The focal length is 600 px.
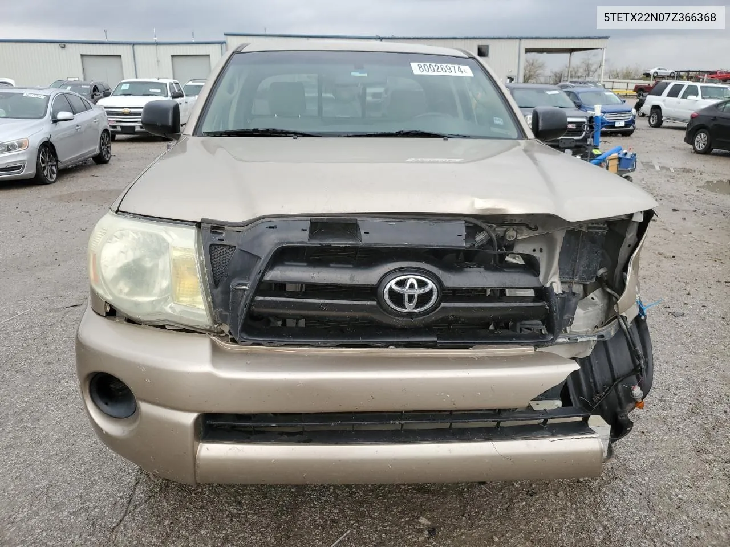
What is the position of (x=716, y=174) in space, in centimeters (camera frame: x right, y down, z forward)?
(703, -198, 1203)

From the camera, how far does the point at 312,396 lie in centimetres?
180

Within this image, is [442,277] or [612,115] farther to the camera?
[612,115]

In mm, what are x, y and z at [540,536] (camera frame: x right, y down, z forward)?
(666, 996, 2275)

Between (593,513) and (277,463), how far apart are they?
1363 millimetres

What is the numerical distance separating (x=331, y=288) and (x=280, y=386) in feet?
1.16

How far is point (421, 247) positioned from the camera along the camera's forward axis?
186 centimetres

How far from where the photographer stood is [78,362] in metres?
2.01

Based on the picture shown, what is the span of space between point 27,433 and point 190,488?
964 mm

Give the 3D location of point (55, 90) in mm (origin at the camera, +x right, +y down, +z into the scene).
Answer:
(-5609, -3324, 10898)

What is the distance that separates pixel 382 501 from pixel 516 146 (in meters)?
1.69

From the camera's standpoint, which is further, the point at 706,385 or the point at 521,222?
the point at 706,385

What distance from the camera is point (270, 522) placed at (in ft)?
7.63

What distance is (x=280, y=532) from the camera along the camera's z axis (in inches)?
89.4

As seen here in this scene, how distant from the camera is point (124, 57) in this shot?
39.0 metres

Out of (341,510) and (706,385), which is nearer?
(341,510)

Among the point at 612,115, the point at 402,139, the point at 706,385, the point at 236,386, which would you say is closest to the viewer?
the point at 236,386

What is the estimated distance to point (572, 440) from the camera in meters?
1.93

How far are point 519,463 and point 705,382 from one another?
85.3 inches

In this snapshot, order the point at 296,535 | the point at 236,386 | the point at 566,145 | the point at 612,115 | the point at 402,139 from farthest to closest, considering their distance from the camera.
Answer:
the point at 612,115 > the point at 566,145 > the point at 402,139 > the point at 296,535 > the point at 236,386

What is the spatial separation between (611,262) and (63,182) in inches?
406

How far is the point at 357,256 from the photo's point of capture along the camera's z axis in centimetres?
193

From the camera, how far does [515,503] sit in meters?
2.46
